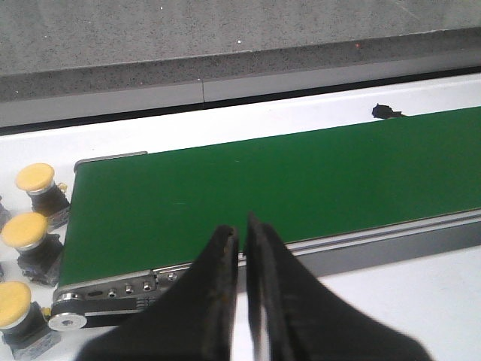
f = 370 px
Q: Verify: width of the yellow button at [35, 177] > 72 mm?
1. No
2. Yes
A: 1. No
Q: In this picture, how far from the camera is the yellow button at [35, 177]?
1. 202 mm
2. 105 mm
3. 390 mm
A: 3. 390 mm
Q: From the green conveyor belt at [147, 210], how far is the yellow button at [35, 177]?
1. 314 mm
2. 203 mm
3. 85 mm
4. 131 mm
A: 4. 131 mm
